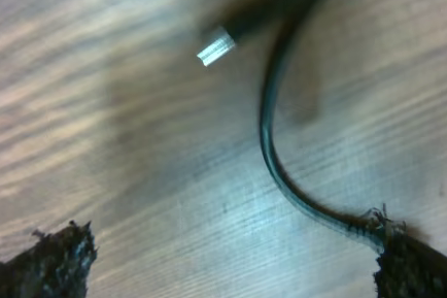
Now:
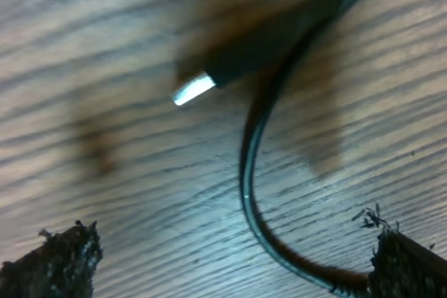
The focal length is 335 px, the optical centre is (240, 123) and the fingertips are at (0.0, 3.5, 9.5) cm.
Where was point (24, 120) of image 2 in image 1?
[74, 86]
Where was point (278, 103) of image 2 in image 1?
[291, 62]
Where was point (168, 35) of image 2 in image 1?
[193, 5]
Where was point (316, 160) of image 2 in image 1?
[330, 114]
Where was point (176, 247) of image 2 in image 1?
[207, 198]
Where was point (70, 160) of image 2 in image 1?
[113, 119]
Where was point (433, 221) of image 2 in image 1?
[442, 170]
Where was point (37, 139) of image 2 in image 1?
[86, 102]
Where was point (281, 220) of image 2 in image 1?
[300, 171]
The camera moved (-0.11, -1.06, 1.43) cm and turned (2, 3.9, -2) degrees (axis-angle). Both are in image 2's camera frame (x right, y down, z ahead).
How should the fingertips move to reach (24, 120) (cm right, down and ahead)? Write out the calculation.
Match in image 1: (74, 86)
Lens distortion: small
With the camera's turn undone = (74, 86) rotated by (-2, -3.9, 2) degrees = (46, 90)
Disparity in y = 90 − 120 = -30 px
Pixels from centre = 90 − 123 = -33 px
Depth = (focal length × move down − pixels from centre × move ahead) / disparity = (335 × (-1.06) − (-33) × 1.43) / (-30) = (-355.1 − (-47.19)) / (-30) = -307.91 / (-30) = 10.3 cm
Right of the camera = (x − centre x) × depth / focal length = (24 − 240) × 10.3 / 335 = -6.6 cm
Down from the camera = (y − centre y) × depth / focal length = (120 − 123) × 10.3 / 335 = -0.1 cm
Offset = (right, down, depth) − fingertips = (-6.6, -0.1, 10.3) − (0.0, 3.5, 9.5) = (-6.6, -3.6, 0.8) cm
Between the fingers? no
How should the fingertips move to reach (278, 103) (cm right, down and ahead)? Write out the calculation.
Match in image 1: (291, 62)
Lens distortion: small
With the camera's turn undone = (291, 62) rotated by (-2, -3.9, 2) degrees = (270, 76)
Disparity in y = 76 − 103 = -27 px
Pixels from centre = 76 − 123 = -47 px
Depth = (focal length × move down − pixels from centre × move ahead) / disparity = (335 × (-1.06) − (-47) × 1.43) / (-27) = (-355.1 − (-67.21)) / (-27) = -287.89 / (-27) = 10.7 cm
Right of the camera = (x − centre x) × depth / focal length = (278 − 240) × 10.7 / 335 = 1.2 cm
Down from the camera = (y − centre y) × depth / focal length = (103 − 123) × 10.7 / 335 = -0.6 cm
Offset = (right, down, depth) − fingertips = (1.2, -0.6, 10.7) − (0.0, 3.5, 9.5) = (1.2, -4.1, 1.2) cm
Between the fingers? no
